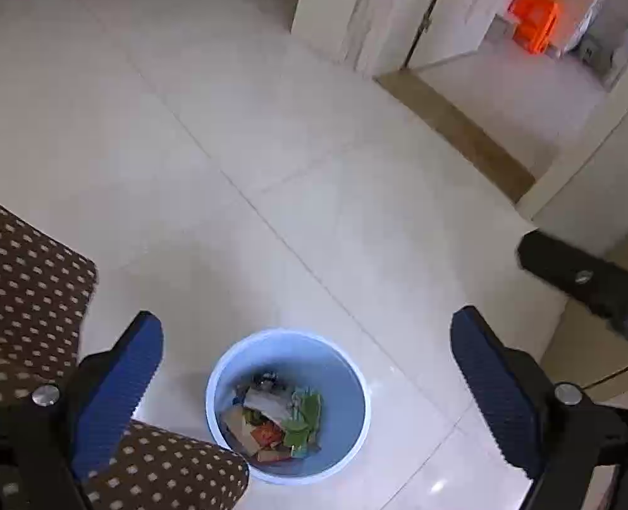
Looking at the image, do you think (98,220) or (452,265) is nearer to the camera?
(98,220)

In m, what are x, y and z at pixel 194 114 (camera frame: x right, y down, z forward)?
(-0.382, -0.440, 1.140)

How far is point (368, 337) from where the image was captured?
915 millimetres

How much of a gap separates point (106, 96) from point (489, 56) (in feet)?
7.244

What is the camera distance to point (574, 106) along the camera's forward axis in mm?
2134

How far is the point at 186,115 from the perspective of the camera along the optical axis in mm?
1131

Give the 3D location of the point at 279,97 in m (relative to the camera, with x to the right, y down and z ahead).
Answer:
(-0.120, -0.553, 1.291)

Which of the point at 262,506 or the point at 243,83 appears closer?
the point at 262,506

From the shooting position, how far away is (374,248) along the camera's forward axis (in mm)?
1056

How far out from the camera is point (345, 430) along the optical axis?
62.4 centimetres

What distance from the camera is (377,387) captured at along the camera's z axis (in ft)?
2.804

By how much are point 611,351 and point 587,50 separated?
3.630 metres

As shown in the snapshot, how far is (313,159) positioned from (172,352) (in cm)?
70.7

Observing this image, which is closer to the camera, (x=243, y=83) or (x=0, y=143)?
(x=0, y=143)

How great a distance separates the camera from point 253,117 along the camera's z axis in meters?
1.199

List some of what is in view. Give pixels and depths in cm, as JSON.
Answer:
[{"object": "pale blue bin", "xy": [353, 443], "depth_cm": 57.5}, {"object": "tiled floor", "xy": [188, 139], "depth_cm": 108.1}, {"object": "trash", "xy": [280, 421], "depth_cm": 66.5}]

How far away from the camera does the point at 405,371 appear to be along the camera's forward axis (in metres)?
0.892

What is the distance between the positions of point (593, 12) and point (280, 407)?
11.943ft
